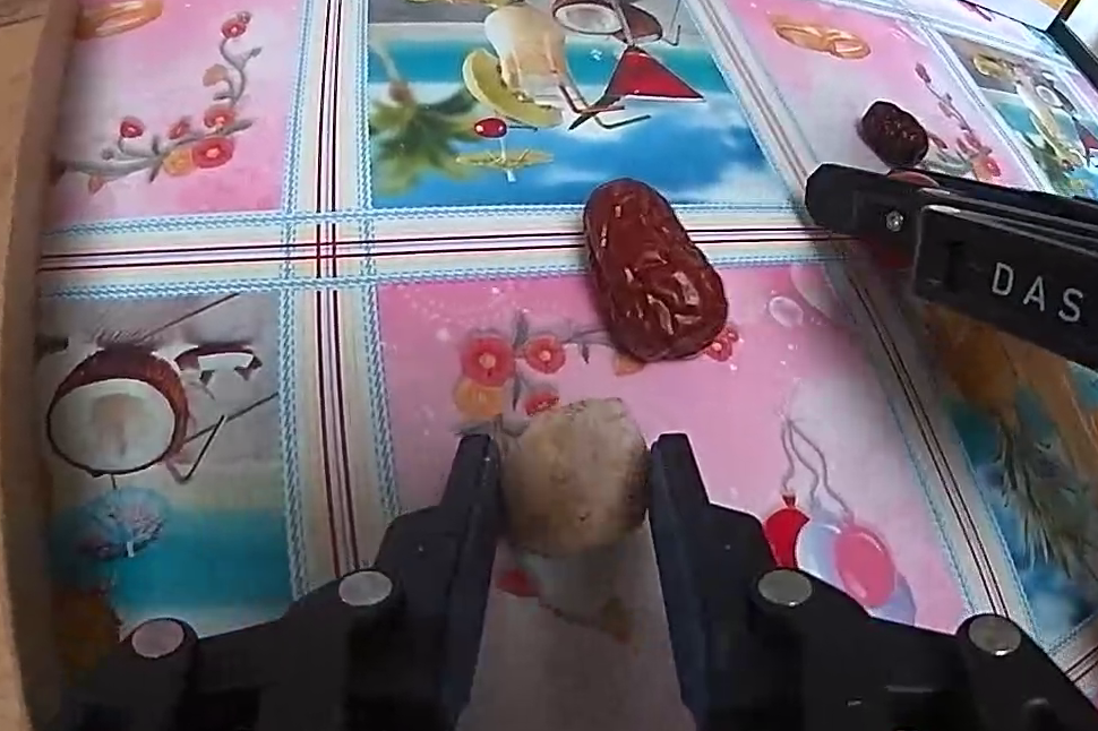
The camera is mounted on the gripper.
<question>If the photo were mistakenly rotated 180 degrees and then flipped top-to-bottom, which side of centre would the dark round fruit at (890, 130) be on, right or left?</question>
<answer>left</answer>
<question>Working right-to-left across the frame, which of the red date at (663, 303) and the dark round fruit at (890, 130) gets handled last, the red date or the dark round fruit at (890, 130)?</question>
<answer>the red date</answer>
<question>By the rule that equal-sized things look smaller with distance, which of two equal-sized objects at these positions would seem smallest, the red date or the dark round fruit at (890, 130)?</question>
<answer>the dark round fruit</answer>
